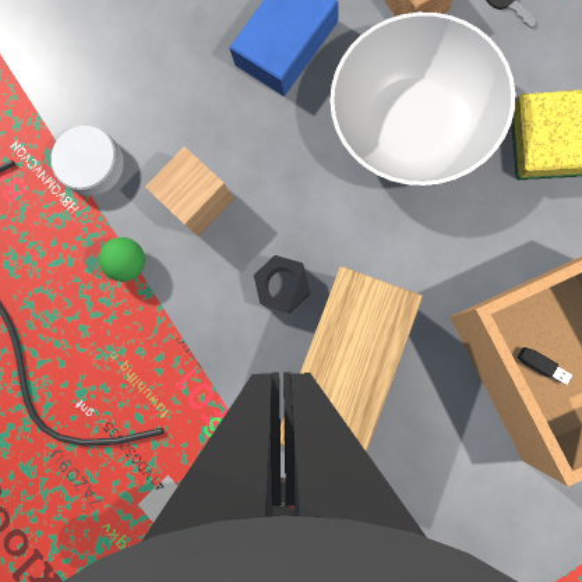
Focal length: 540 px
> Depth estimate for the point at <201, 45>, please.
I'd estimate 453 millimetres.
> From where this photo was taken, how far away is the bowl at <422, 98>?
Approximately 429 millimetres.
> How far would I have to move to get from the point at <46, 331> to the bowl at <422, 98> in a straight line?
I get 355 millimetres.
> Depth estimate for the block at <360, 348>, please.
Looks like 356 millimetres.
